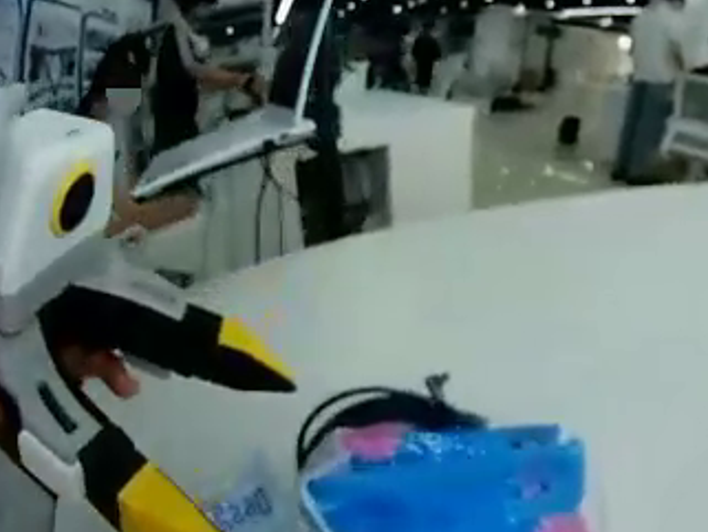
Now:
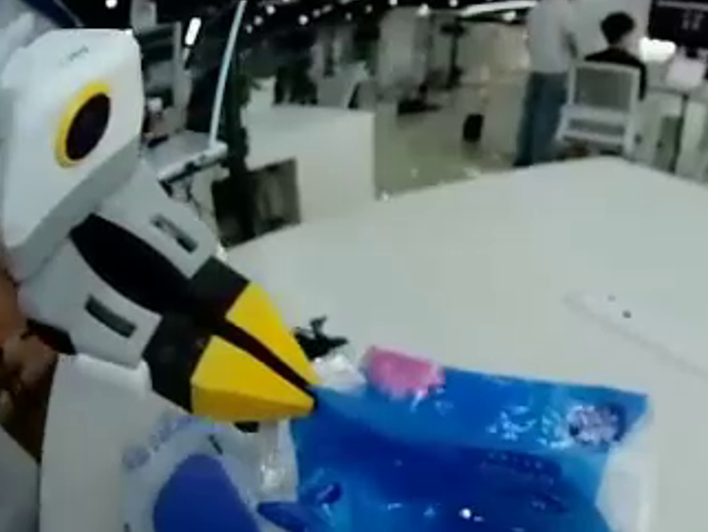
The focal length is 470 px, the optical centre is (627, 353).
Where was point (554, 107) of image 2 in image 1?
[659, 118]
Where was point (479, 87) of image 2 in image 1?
[575, 90]
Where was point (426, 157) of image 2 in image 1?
[520, 157]
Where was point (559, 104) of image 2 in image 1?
[664, 116]
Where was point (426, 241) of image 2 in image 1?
[564, 268]
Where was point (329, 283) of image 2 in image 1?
[443, 314]
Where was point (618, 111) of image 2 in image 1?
out of view
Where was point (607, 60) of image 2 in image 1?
out of view
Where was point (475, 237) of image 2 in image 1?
[623, 269]
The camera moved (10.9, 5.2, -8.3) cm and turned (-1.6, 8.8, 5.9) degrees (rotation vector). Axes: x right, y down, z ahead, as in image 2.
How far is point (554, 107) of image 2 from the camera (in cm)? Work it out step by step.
Match in image 1: (659, 118)
Lens distortion: too large to triangulate
Depth by eye: about 312.7 cm
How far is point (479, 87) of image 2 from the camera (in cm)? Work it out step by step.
Match in image 1: (575, 90)
Lens distortion: too large to triangulate
Depth by eye: about 441.7 cm
